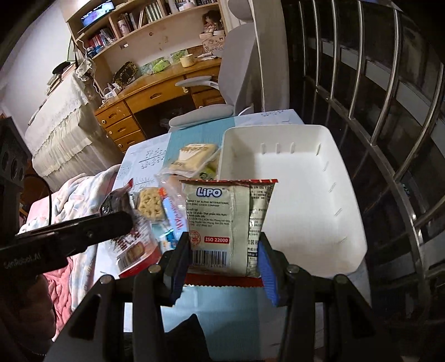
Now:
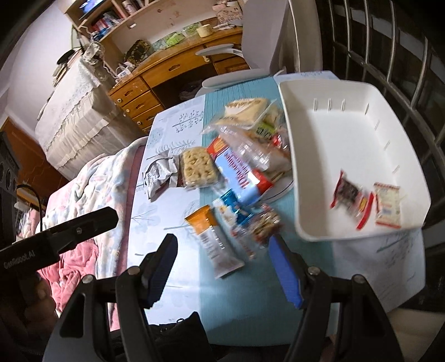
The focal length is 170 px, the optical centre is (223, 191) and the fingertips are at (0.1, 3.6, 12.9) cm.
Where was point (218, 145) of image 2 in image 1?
[164, 190]
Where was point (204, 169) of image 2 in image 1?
[154, 208]
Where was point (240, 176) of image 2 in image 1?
[177, 218]
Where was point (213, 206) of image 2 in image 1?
[159, 240]
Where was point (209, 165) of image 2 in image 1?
[159, 205]
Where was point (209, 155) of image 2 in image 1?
[159, 196]
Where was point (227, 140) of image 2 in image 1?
[167, 190]
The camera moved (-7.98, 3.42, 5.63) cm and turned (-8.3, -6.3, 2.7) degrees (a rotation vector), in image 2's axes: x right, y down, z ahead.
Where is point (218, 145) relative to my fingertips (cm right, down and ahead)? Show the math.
Match in image 1: (164, 190)
Lens distortion: small
With the camera's turn undone = (164, 190) rotated by (8.3, 6.3, -2.7) degrees = (183, 168)
Parallax in x = 183 - 218 = -35 px
Pixels from centre = 183 - 223 = -40 px
Depth = (focal length × move right - pixels from centre × move ahead) / parallax = (170 × (-7.98) - (-40) × 5.63) / (-35) = (-1356.6 - (-225.2)) / (-35) = -1131.4 / (-35) = 32.3 cm
Right of the camera ≈ -0.9 cm
Down from the camera ≈ -9.0 cm
Offset = (right, down, depth) - fingertips = (-0.9, -9.0, 32.3) - (0.1, 3.6, 12.9) = (-1.0, -12.6, 19.4) cm
Between the fingers? no
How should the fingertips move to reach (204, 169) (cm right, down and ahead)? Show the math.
Match in image 1: (154, 208)
Lens distortion: too large to triangulate
Estimated depth ≈ 33.3 cm
Right of the camera = (x - centre x) × depth / focal length = (204 - 223) × 33.3 / 170 = -3.7 cm
Down from the camera = (y - centre y) × depth / focal length = (169 - 191) × 33.3 / 170 = -4.3 cm
Offset = (right, down, depth) - fingertips = (-3.7, -4.3, 33.3) - (0.1, 3.6, 12.9) = (-3.8, -7.9, 20.4) cm
Between the fingers? no
